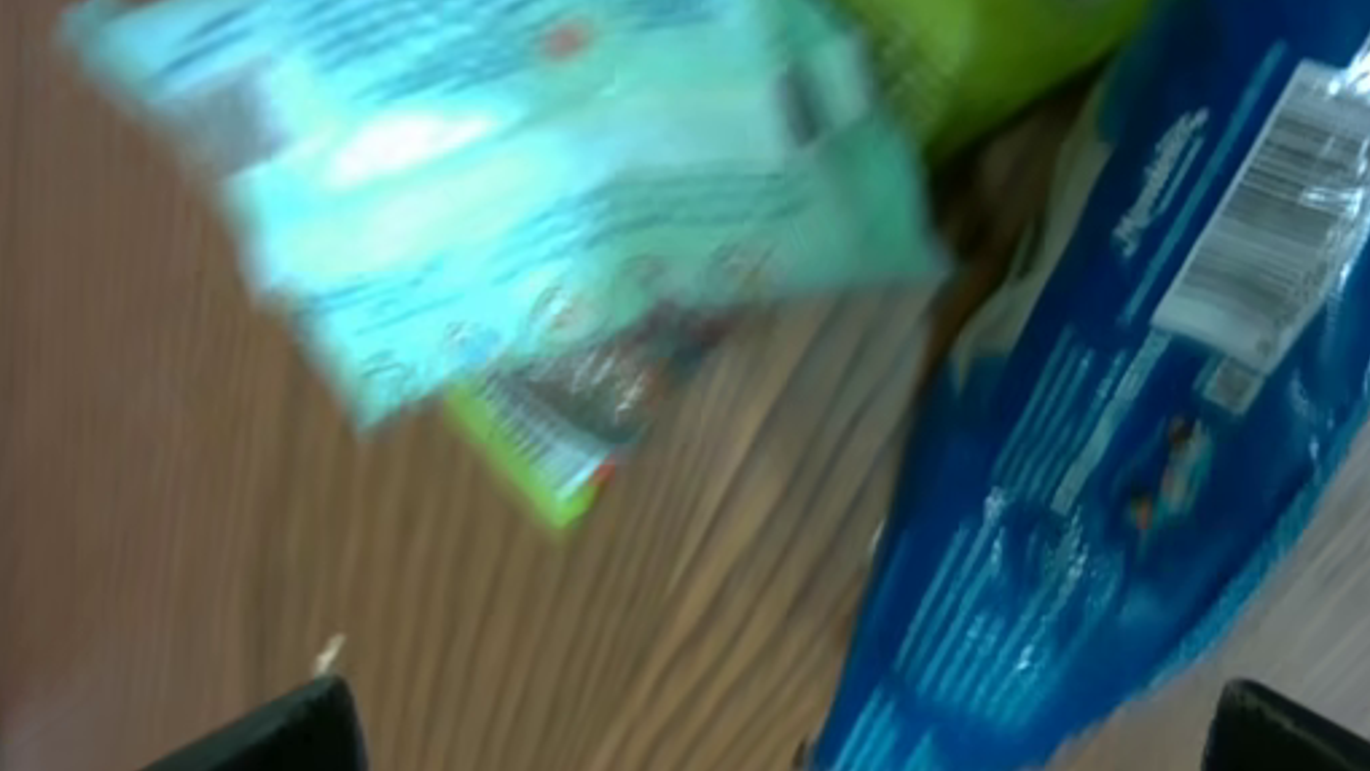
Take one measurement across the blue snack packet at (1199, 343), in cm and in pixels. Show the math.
Real size ~ 5.0 cm
Opposite edges: (1052, 258), (1352, 431)
Size in pixels = sqrt((1352 - 1052)**2 + (431 - 258)**2) = 346 px
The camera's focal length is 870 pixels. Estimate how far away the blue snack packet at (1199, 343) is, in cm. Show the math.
Depth = focal length * real size / size in pixels = 870 * 5.0 / 346 = 12.6 cm
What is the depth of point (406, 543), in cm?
24.7
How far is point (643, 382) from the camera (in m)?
0.20
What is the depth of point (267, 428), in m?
0.24
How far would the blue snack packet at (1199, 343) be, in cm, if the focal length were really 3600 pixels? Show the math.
Depth = focal length * real size / size in pixels = 3600 * 5.0 / 346 = 52.0 cm
